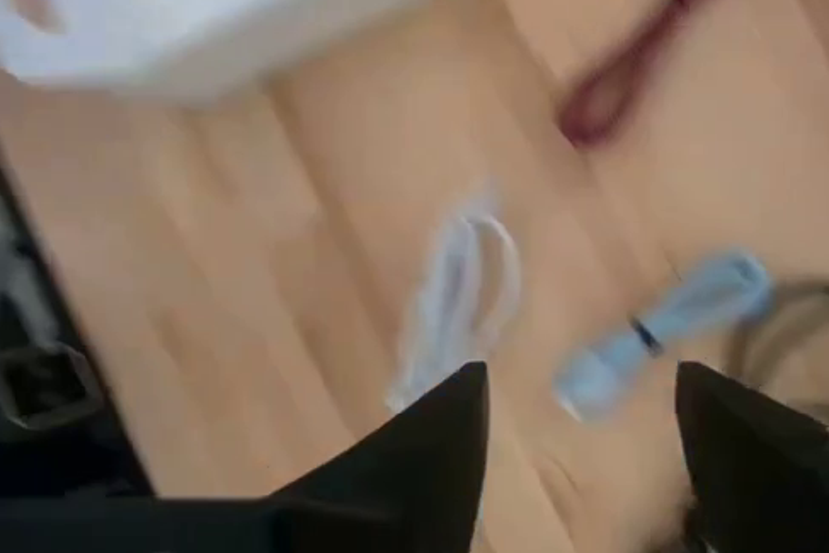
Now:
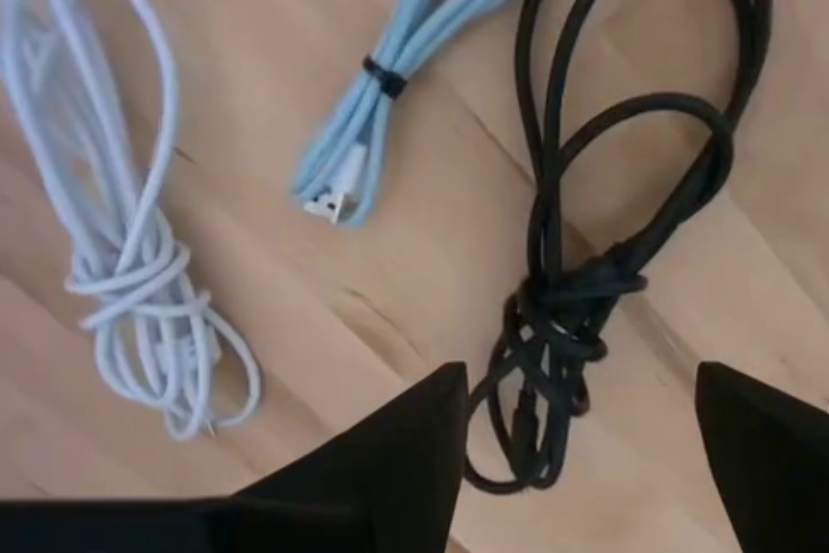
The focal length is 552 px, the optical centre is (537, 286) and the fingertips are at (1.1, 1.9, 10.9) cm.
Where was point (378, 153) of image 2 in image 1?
[621, 381]
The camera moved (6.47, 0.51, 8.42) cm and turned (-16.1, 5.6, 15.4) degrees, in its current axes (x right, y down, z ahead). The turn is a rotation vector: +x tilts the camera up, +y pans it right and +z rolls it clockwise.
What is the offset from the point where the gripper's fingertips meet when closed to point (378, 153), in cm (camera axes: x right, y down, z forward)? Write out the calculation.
In image 1: (621, 381)
Lens distortion: small
Corrected for the turn = (621, 381) rotated by (16.1, -5.6, -15.4) degrees = (568, 208)
Disparity in x = 568 - 378 = 190 px
Pixels from centre = 568 - 537 = 31 px
Depth = (focal length * move right - pixels from centre * move ahead) / disparity = (552 * 6.47 - 31 * 8.42) / 190 = (3571.44 - 261.02) / 190 = 3310.42 / 190 = 17.4 cm
Right of the camera = (x - centre x) * depth / focal length = (378 - 537) * 17.4 / 552 = -5.0 cm
Down from the camera = (y - centre y) * depth / focal length = (153 - 286) * 17.4 / 552 = -4.2 cm
Offset = (right, down, depth) - fingertips = (-5.0, -4.2, 17.4) - (1.1, 1.9, 10.9) = (-6.1, -6.1, 6.5) cm
Between the fingers? no
